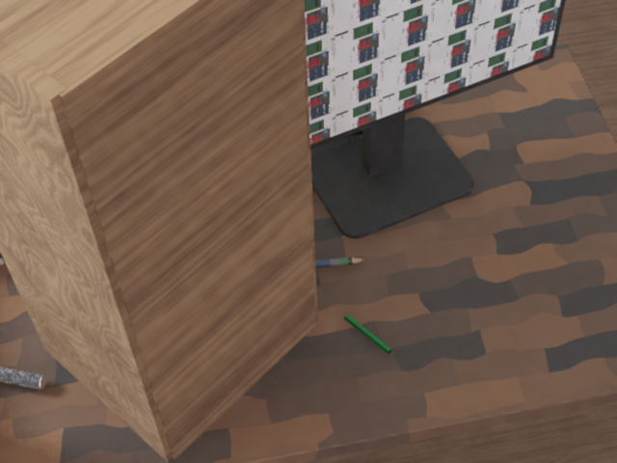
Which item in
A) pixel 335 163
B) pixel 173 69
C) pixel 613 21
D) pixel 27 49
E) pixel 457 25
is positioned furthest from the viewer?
pixel 613 21

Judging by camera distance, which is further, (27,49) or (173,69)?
(173,69)

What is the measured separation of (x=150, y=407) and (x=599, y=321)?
2.032 feet

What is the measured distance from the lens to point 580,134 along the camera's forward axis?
161.1 centimetres

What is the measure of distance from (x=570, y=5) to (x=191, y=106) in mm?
2251

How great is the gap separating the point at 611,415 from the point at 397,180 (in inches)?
36.31

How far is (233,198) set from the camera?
1.066 metres

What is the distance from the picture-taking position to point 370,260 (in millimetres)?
1479

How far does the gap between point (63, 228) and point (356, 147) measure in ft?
2.296

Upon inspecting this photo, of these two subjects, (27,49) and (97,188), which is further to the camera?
(97,188)

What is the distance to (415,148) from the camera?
1591 millimetres

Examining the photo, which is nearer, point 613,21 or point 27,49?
point 27,49

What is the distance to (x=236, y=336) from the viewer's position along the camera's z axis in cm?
124.7

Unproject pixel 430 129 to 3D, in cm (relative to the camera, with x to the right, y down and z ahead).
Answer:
(18.9, -15.8, 161.3)

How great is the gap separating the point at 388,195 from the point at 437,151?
0.372ft

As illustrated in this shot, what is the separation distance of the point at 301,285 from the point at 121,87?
52.6 cm

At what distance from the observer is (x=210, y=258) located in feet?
3.602

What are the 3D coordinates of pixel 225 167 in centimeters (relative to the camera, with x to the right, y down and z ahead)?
(-8.2, -6.3, 102.1)

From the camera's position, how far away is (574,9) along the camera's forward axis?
293.1cm

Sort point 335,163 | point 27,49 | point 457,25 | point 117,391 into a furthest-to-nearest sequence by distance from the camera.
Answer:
point 335,163 > point 457,25 > point 117,391 > point 27,49

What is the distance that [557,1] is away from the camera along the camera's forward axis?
143.3 centimetres

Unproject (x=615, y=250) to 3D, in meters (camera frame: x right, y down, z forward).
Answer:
(0.436, 0.027, 1.478)

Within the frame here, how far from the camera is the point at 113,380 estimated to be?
1.232 meters
